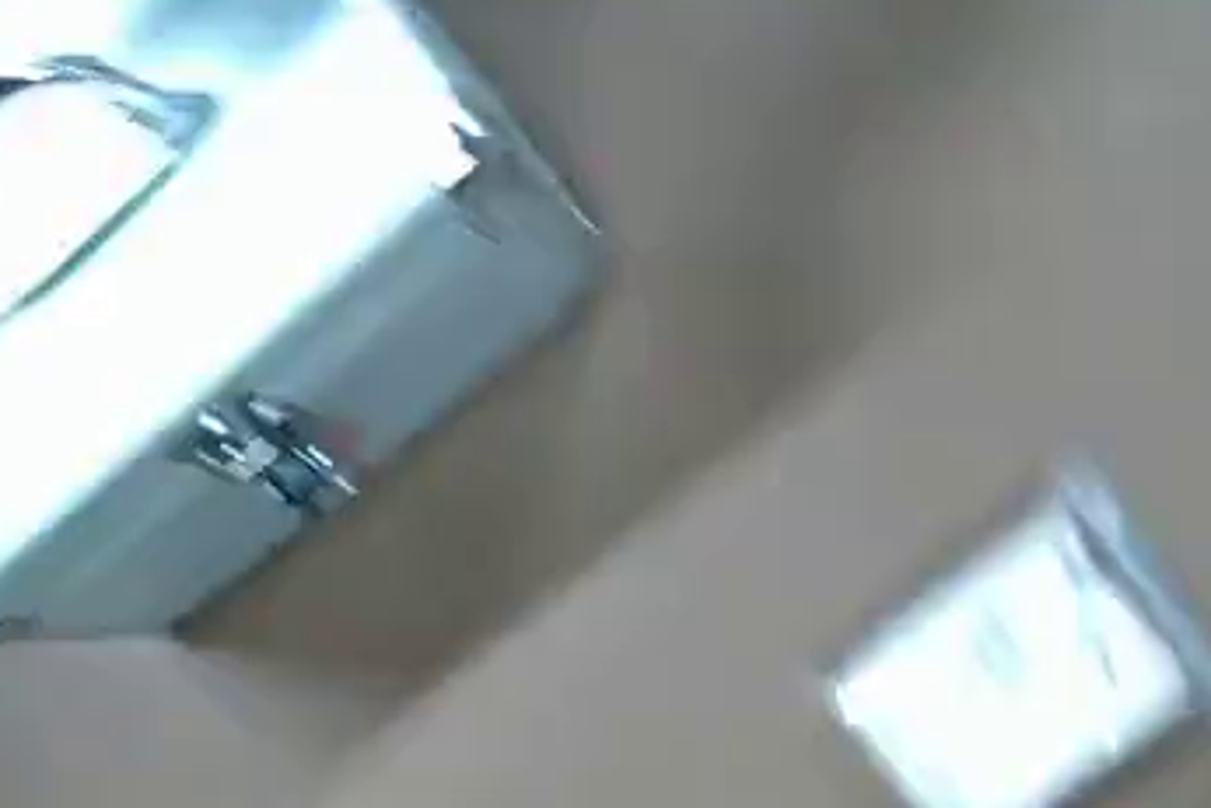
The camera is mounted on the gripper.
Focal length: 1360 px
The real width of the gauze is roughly 116 mm.
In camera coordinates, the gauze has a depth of 459 mm.
